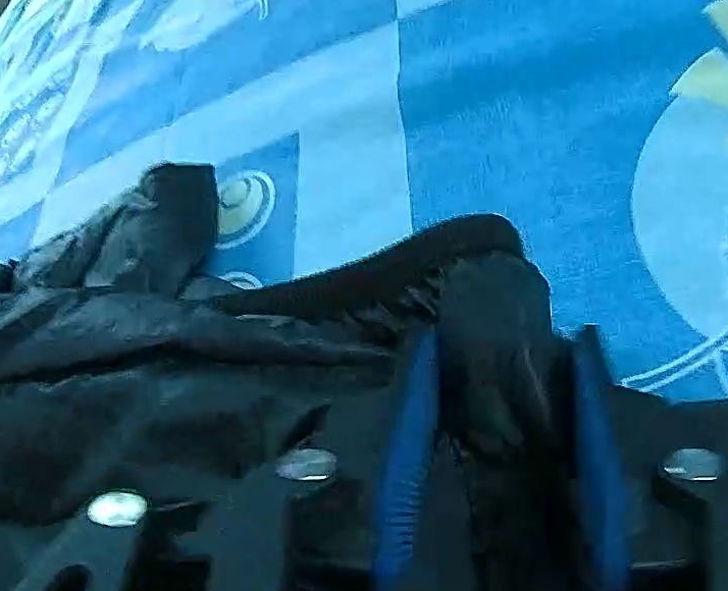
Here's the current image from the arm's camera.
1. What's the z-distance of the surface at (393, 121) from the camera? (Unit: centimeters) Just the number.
19
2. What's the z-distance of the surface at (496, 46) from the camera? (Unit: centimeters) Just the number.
19
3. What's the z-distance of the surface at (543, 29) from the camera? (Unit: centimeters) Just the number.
18
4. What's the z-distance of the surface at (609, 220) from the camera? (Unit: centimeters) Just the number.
14
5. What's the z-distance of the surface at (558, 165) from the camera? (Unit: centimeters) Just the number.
15
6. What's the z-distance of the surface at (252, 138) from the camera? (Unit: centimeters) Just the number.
23
